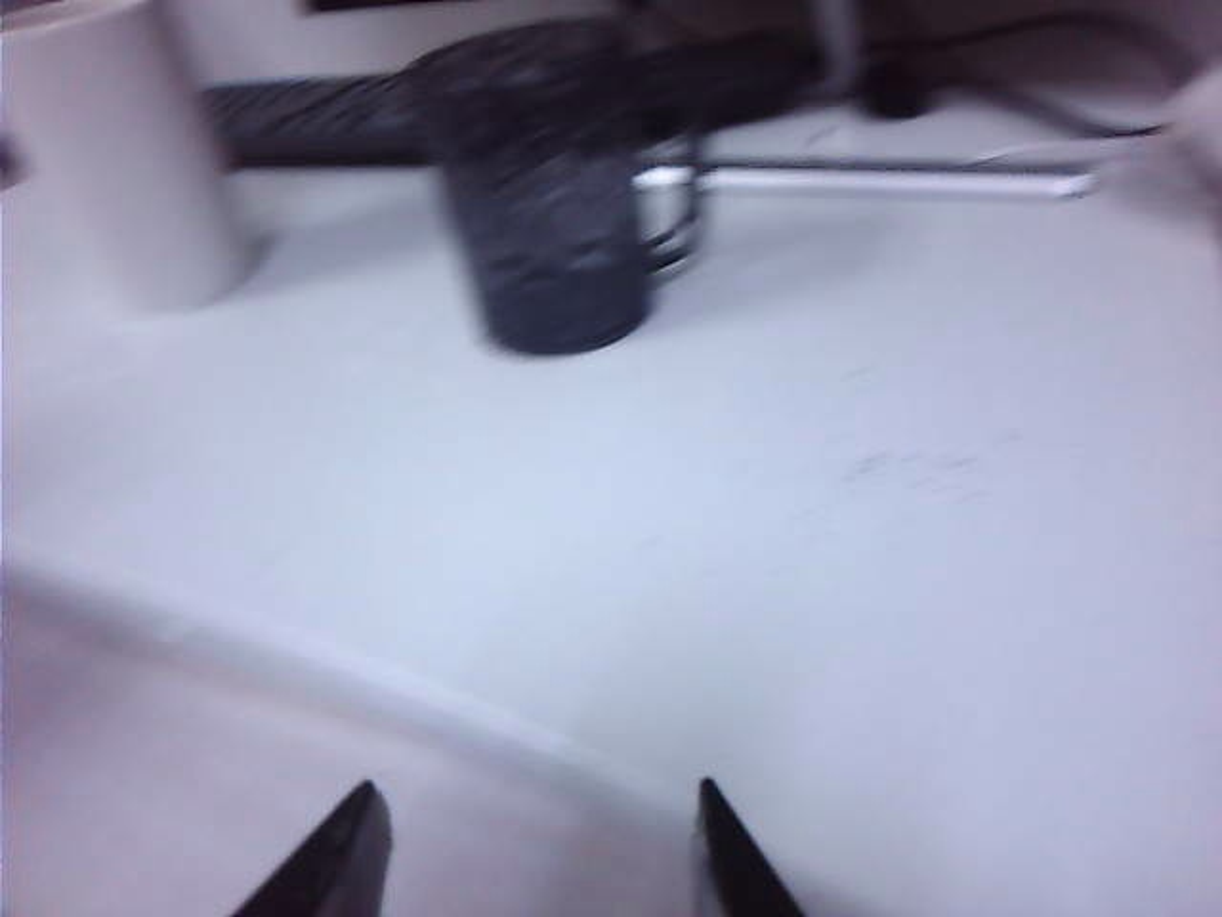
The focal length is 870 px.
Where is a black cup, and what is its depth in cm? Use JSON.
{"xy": [531, 125], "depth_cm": 28.0}
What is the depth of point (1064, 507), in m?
0.225
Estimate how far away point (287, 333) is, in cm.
37.0
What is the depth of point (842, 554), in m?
0.224
